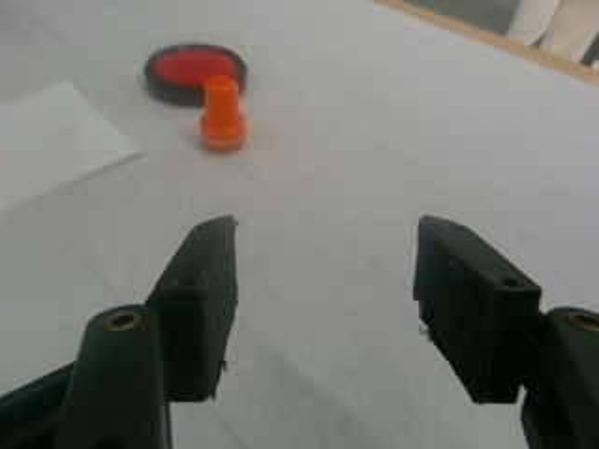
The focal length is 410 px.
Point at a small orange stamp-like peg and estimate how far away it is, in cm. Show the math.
Position in the image: (222, 123)
Endpoints: (203, 113), (241, 113)
Size in pixels = 241 - 203 = 38 px
Real size ≈ 2.0 cm
Depth = focal length * real size / size in pixels = 410 * 2.0 / 38 = 21.6 cm
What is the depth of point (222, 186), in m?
0.215
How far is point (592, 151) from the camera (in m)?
0.268
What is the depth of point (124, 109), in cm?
25.8
